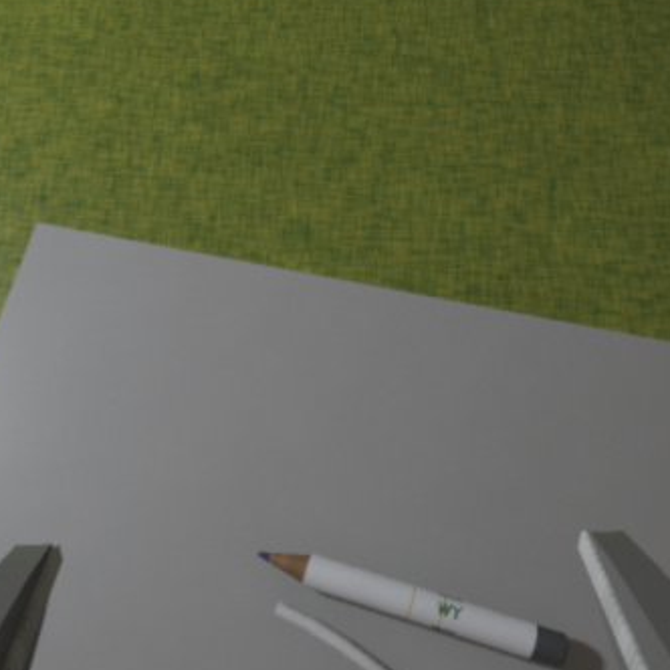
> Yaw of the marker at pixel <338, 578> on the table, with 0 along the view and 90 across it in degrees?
72°
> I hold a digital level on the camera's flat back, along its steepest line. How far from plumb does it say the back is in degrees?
69°
